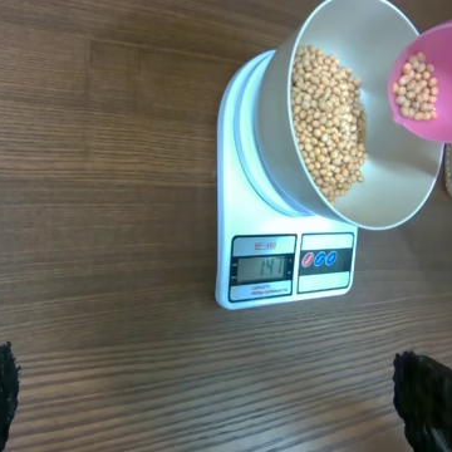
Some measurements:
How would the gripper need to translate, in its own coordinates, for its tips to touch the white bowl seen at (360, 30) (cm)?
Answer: 11.4 centimeters to the right, 7.1 centimeters up, 28.1 centimeters forward.
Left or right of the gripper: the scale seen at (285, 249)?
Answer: Right.
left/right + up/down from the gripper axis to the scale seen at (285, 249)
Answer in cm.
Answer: 6.0 centimeters to the right, 9.9 centimeters down.
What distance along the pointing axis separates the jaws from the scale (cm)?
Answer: 23.6 centimeters.
